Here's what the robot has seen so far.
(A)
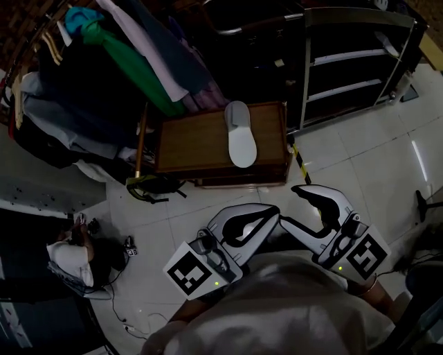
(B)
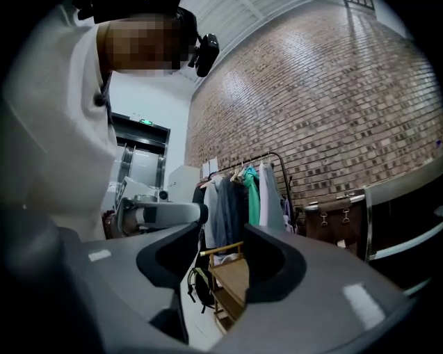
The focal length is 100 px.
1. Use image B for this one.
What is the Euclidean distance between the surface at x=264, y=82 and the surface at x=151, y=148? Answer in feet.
Straight line: 8.4 ft.
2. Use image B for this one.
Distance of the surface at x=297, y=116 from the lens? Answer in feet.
2.8 ft, roughly.
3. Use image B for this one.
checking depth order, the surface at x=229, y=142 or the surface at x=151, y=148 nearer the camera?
Going with the surface at x=229, y=142.
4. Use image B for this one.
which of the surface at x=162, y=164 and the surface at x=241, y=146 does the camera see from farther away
That's the surface at x=162, y=164.
